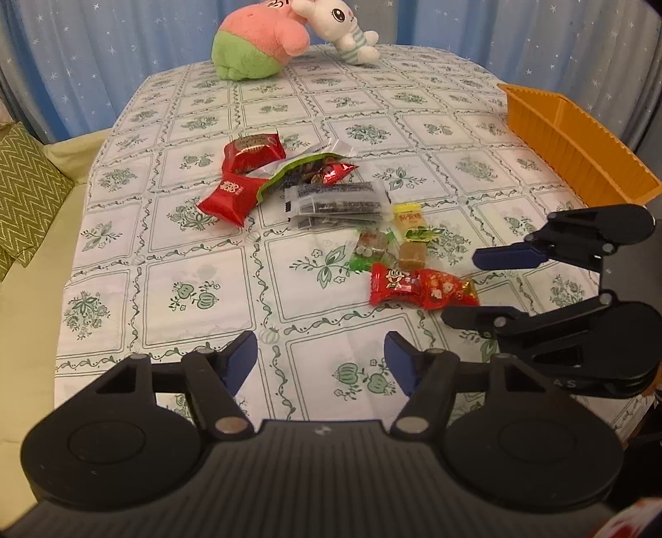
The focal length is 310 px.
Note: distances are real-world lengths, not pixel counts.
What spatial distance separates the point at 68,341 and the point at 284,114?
1.158 ft

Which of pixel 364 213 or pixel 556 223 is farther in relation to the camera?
pixel 364 213

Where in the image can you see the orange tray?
(579, 145)

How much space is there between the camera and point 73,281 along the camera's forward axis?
0.214 m

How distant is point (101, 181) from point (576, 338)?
44.4 centimetres

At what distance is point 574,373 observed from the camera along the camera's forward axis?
0.309ft

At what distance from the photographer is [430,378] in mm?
79

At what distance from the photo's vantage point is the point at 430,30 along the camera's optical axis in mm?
669

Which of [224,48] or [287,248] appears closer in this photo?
[287,248]

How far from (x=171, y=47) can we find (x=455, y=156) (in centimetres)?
84.2

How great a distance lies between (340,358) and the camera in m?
0.190

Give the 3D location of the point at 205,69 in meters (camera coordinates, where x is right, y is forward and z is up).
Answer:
(-0.245, 0.523, 0.401)

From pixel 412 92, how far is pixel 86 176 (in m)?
1.059

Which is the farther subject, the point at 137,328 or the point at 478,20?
the point at 478,20

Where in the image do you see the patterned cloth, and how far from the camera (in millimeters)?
[186,290], 216 millimeters

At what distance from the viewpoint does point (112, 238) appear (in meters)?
0.244

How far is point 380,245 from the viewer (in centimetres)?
22.6

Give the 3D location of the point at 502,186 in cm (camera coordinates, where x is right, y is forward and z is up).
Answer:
(20.0, 29.8, 8.5)

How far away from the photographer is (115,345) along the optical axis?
7.29 inches
